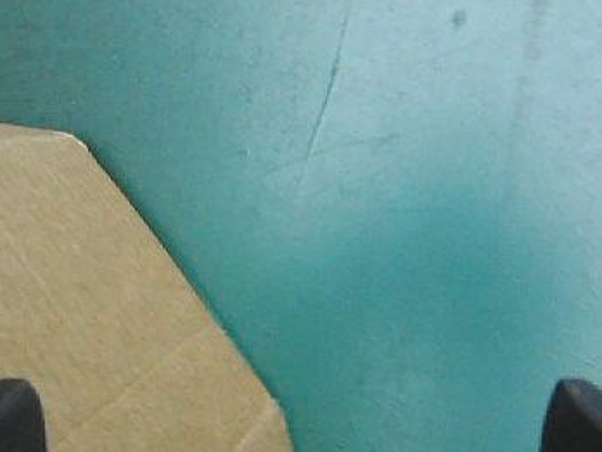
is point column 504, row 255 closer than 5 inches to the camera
no
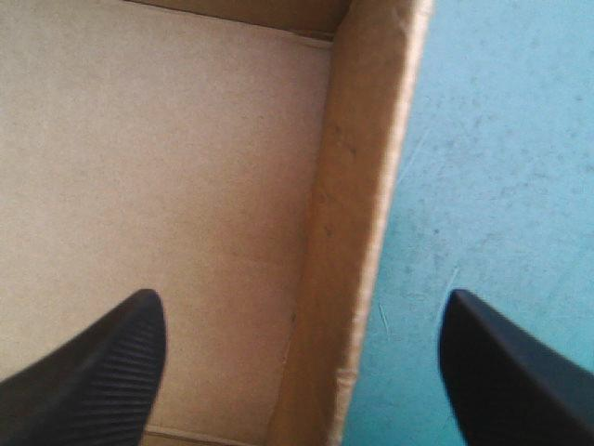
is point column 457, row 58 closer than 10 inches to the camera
yes
